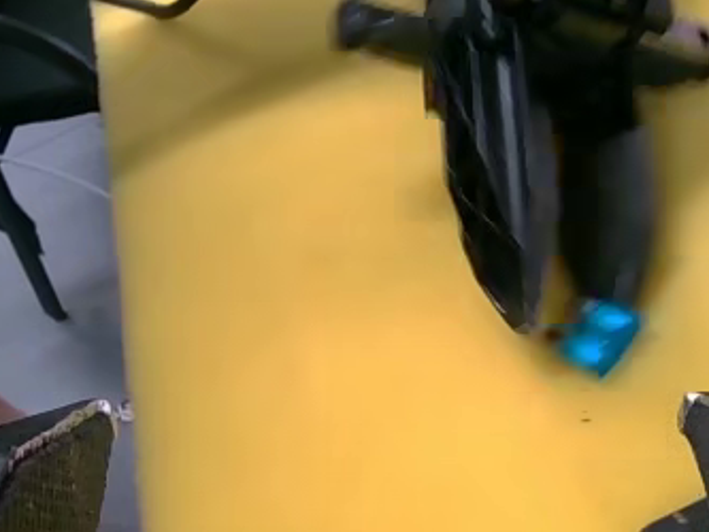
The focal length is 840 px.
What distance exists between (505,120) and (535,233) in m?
0.03

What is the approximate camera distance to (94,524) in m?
0.09

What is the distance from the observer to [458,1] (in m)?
0.21

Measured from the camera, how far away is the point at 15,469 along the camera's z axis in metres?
0.07

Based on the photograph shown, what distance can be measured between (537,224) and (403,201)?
0.211 ft

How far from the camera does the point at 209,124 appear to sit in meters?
0.29

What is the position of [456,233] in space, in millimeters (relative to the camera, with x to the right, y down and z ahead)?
(28, -9, 234)

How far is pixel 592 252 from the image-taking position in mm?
208

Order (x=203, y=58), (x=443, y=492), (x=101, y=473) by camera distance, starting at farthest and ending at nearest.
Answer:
1. (x=203, y=58)
2. (x=443, y=492)
3. (x=101, y=473)

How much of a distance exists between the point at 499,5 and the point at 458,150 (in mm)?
35

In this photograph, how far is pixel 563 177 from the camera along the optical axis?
0.728 feet

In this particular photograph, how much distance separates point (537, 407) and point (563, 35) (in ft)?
0.30

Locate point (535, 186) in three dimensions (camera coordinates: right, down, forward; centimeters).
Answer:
(4.1, -1.8, 19.5)

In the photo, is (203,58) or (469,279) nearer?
(469,279)

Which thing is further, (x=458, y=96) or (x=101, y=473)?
(x=458, y=96)

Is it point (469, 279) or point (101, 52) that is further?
point (101, 52)

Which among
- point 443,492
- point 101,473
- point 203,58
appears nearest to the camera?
point 101,473

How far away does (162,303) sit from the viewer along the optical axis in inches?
10.03

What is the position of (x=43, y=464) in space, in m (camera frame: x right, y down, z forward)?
(-0.030, 0.019, 0.079)

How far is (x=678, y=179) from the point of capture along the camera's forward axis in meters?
0.22

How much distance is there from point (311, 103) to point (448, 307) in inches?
3.97

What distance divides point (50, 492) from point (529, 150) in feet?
0.48

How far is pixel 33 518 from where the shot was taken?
7.5 centimetres
